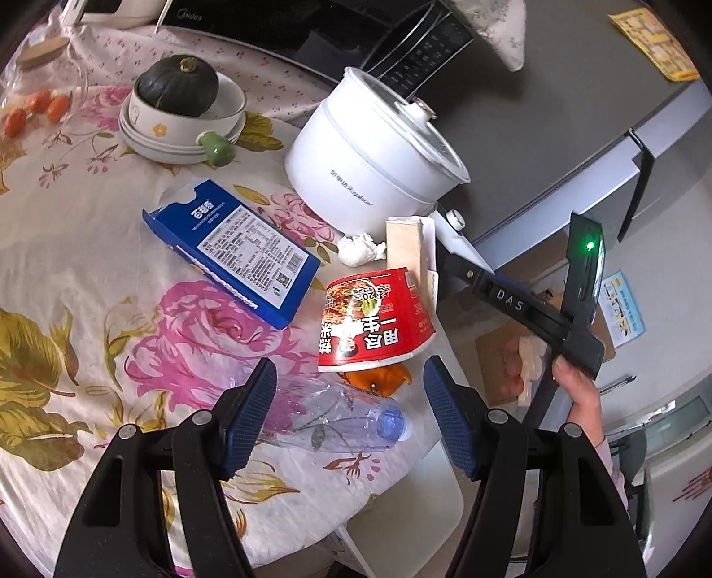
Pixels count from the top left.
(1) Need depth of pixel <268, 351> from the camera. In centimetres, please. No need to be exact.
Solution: Around 24 cm
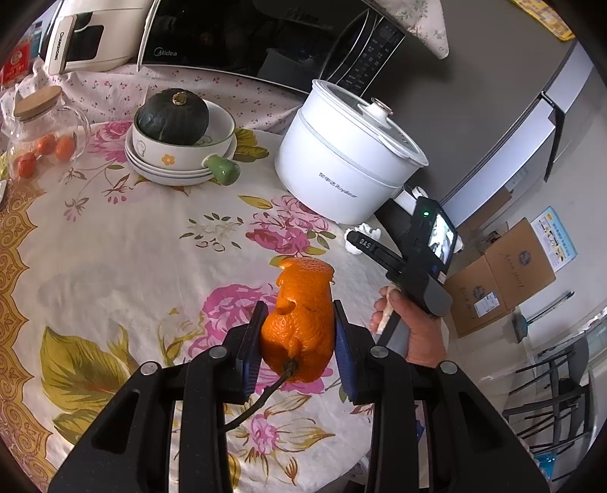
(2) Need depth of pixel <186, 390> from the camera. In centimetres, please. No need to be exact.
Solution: Around 6 cm
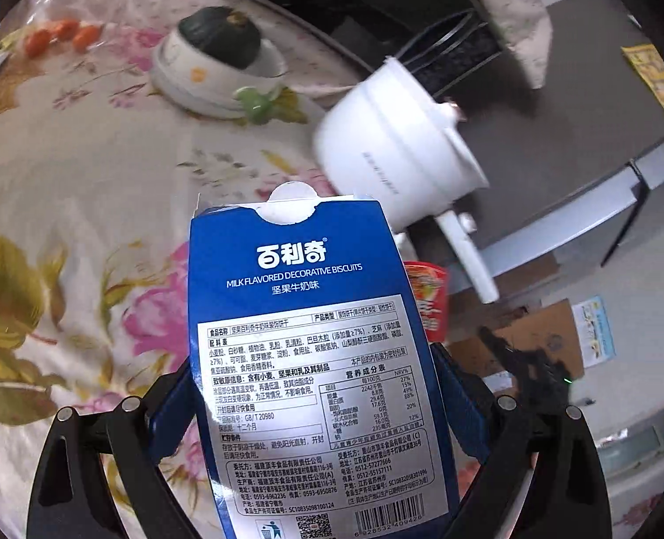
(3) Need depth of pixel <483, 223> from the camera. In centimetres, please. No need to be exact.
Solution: Around 50 cm
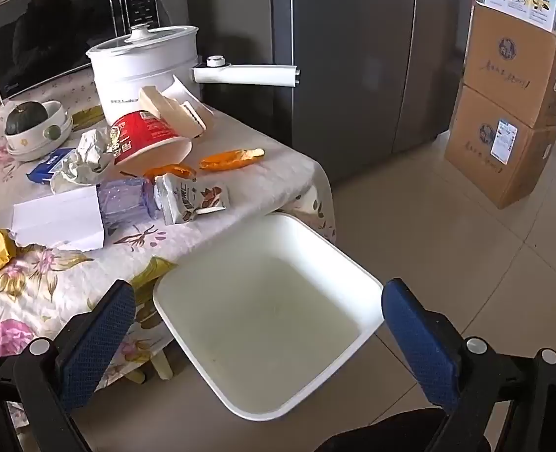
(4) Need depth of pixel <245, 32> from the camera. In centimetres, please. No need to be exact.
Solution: Around 61 cm
